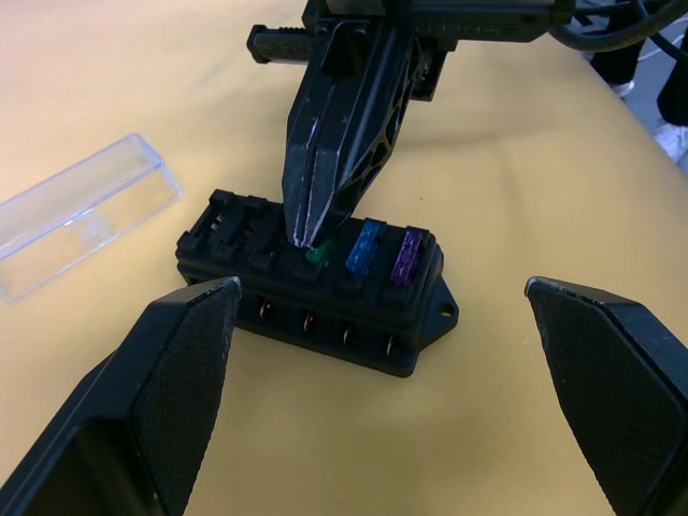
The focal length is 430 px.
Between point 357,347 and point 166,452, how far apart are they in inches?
3.34

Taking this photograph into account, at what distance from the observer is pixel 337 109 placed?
0.413 feet

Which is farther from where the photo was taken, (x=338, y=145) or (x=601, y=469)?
(x=338, y=145)

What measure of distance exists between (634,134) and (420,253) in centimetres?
14.2

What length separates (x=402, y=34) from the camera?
130 mm

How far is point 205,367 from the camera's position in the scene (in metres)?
0.080

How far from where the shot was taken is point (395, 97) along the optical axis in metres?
0.130

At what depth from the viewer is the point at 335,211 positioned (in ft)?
0.414

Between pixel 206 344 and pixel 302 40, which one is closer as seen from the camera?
pixel 206 344

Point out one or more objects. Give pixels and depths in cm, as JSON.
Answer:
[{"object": "purple fuse", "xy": [407, 257], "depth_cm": 13.4}, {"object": "green fuse", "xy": [319, 257], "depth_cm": 13.9}, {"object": "blue fuse", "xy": [366, 247], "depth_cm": 13.8}]

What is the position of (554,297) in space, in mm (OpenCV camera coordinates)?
(46, 9, 90)

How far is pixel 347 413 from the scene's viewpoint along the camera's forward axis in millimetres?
133

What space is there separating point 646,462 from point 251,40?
0.602 feet

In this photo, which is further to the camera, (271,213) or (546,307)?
(271,213)

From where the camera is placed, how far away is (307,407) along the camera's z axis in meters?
0.136

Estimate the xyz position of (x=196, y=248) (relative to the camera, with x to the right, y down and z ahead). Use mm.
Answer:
(-52, -2, 150)

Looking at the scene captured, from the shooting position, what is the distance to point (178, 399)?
68 millimetres

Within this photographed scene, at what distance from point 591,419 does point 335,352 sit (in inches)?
3.25
